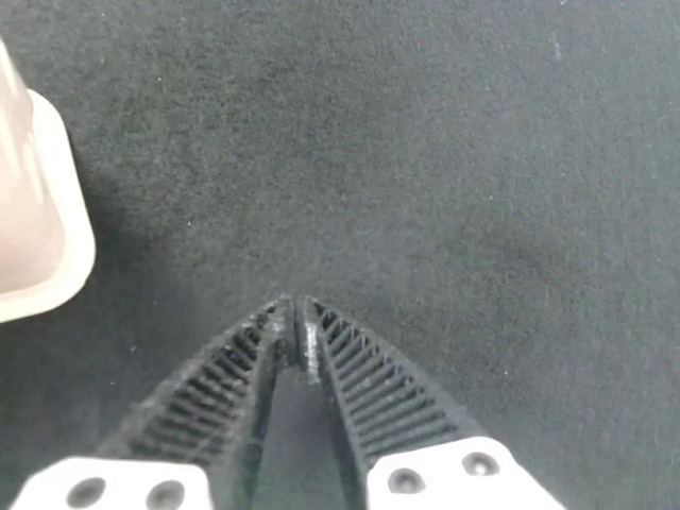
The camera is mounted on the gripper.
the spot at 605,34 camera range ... 242 millimetres
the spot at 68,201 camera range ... 152 millimetres
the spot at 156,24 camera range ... 177 millimetres
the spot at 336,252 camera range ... 174 millimetres
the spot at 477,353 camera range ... 180 millimetres
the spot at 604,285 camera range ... 203 millimetres
